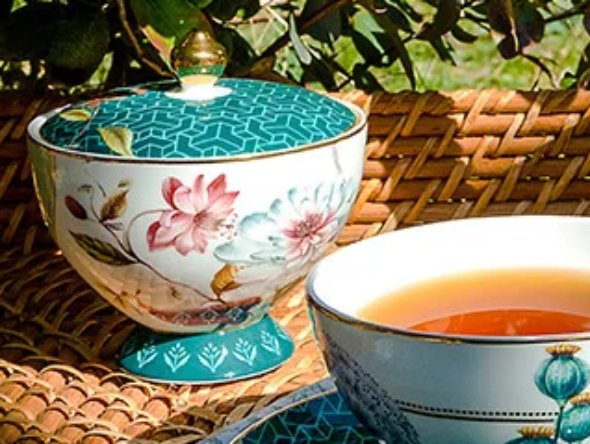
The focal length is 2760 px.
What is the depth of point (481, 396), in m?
0.663
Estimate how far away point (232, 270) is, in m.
0.824
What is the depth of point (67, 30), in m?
0.985
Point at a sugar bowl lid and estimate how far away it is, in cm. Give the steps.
Location: (197, 116)
Endpoints: (30, 127), (364, 112)
Size in the image = sqrt((364 - 30)**2 + (127 - 112)**2) = 334 px
Physical size ~ 10.0 cm
Depth = focal length * physical size / size in the image = 2760 * 10.0 / 334 = 82.6 cm
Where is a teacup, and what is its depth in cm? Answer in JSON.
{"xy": [542, 391], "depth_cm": 66.4}
